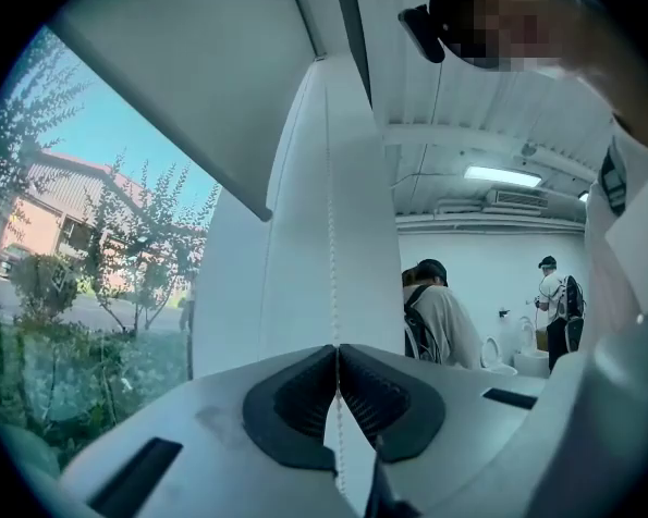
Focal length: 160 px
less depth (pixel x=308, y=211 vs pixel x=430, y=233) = Pixel x=308, y=211
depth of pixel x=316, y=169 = 10.3 inches
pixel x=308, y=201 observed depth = 9.7 inches
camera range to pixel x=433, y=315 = 20.8 inches
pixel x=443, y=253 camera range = 86.9 inches
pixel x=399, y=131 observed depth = 47.0 inches
